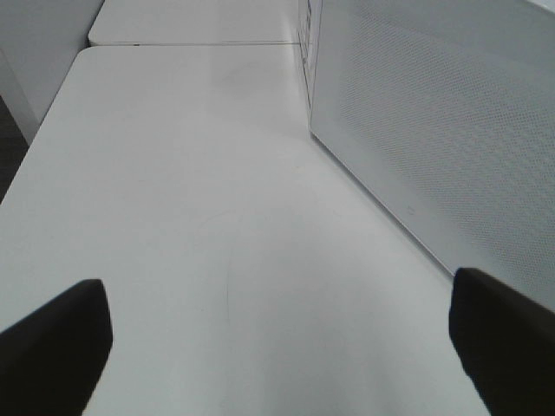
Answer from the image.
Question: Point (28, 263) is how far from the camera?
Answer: 41.6 centimetres

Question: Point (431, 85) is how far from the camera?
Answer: 34.5 centimetres

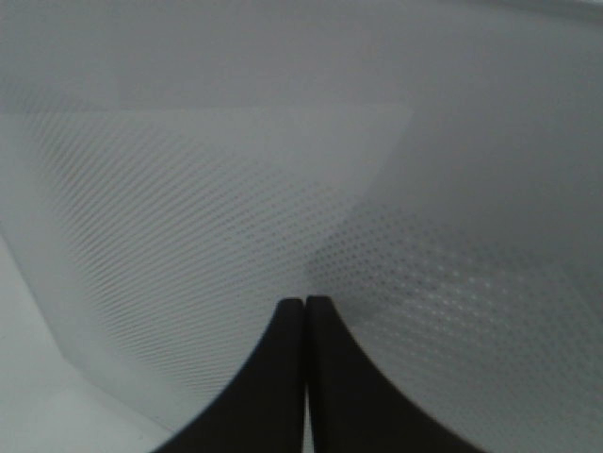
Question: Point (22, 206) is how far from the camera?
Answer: 20.0 centimetres

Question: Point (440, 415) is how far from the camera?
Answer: 13.3 centimetres

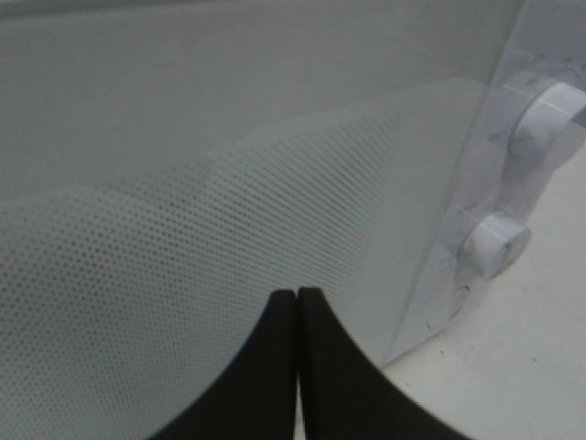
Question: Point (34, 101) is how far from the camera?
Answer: 10.0 centimetres

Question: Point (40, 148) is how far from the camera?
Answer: 10.5 centimetres

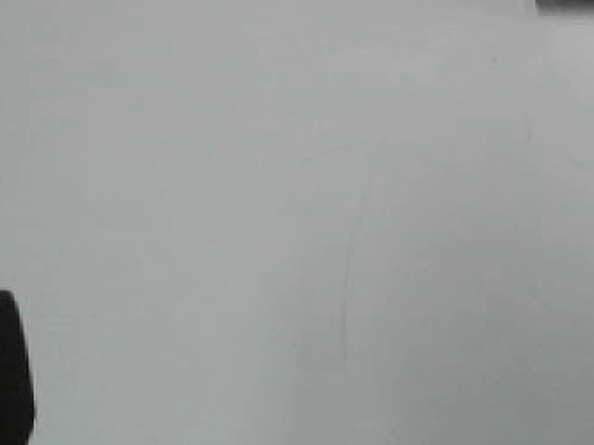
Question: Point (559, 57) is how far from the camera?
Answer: 48.7 centimetres

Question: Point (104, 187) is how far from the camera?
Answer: 46.2 centimetres

